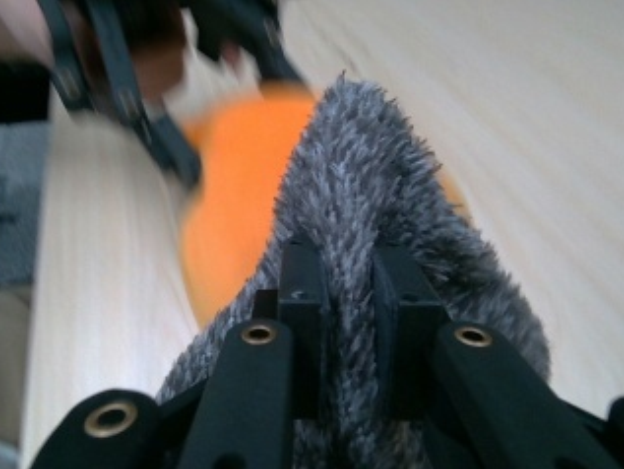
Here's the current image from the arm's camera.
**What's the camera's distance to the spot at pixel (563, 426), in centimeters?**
5.1 centimeters

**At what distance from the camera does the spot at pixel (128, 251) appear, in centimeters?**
25.1 centimeters

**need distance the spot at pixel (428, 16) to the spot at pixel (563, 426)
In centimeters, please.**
48.4 centimeters

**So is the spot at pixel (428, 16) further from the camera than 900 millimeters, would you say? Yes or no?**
No

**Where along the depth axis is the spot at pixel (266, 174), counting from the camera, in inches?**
5.6 inches

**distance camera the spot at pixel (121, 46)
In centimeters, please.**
16.4 centimeters

